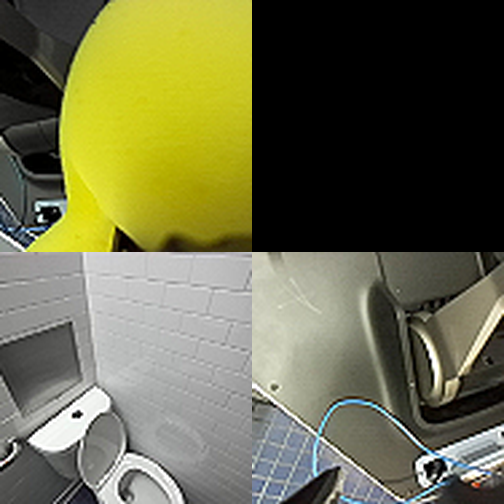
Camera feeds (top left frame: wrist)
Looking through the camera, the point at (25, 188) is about 43 centimeters away.
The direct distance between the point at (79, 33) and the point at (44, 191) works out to 29 centimeters.
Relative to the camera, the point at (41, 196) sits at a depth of 42 centimeters.
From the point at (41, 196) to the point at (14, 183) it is 6 centimeters.
